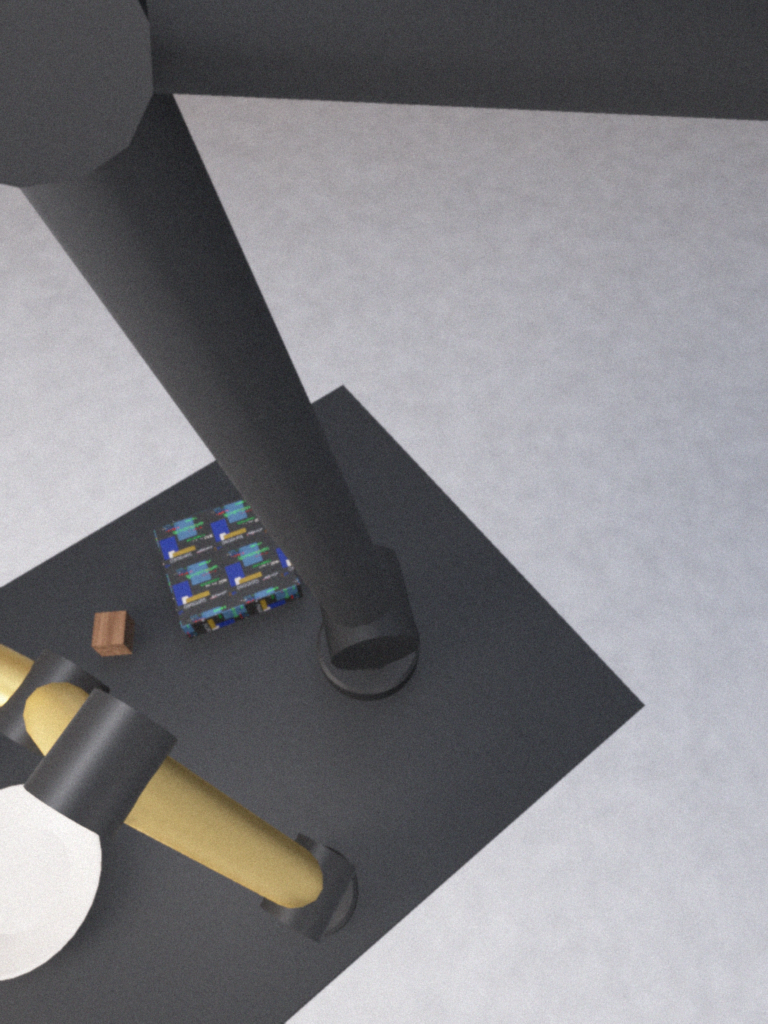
- the surface at x=455, y=120 distance to camera (mm): 2710
- how much farther the surface at x=640, y=697 is than the surface at x=219, y=519 (mm): 761
- lens-to-box at x=224, y=567 distance (mm): 866
- depth to the block at x=113, y=633 (mm): 831
